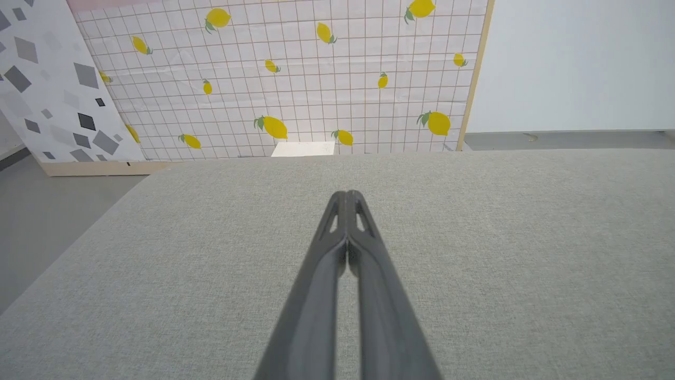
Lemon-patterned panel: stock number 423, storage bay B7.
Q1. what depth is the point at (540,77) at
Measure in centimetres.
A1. 96.1 centimetres

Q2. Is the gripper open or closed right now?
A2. It is closed.

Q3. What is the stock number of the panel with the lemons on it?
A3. The lemon-patterned panel's stock number is 423.

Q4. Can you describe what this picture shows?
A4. A grey gripper with its fingertips together reaches over an empty grey textured surface, with a lemon-patterned grid panel and other white panels behind it.

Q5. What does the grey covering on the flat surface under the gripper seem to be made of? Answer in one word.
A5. Fabric

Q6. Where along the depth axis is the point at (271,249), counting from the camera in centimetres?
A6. 28.9 centimetres

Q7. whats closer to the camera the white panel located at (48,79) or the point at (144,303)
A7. the point at (144,303)

